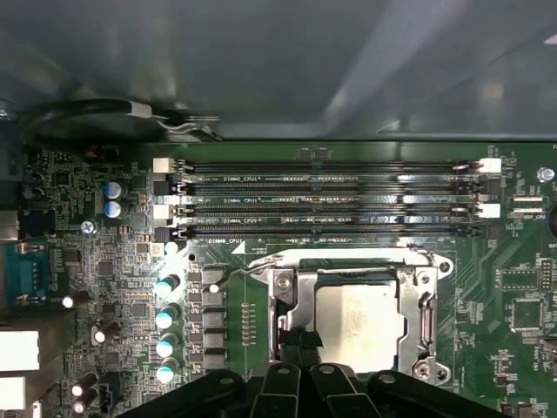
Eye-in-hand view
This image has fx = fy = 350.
Quick one: pixel [416, 168] or pixel [289, 91], which is farther out from the camera?

pixel [416, 168]

Quick one: pixel [258, 106] or pixel [527, 137], which is farther out from the camera?

pixel [527, 137]

Determine whether pixel [478, 335] is positioned at a distance of less than 13 cm from the camera.

no

Find the distance between pixel [164, 261] and the camera. (Unit: cm) Leave out the unit.

17.1

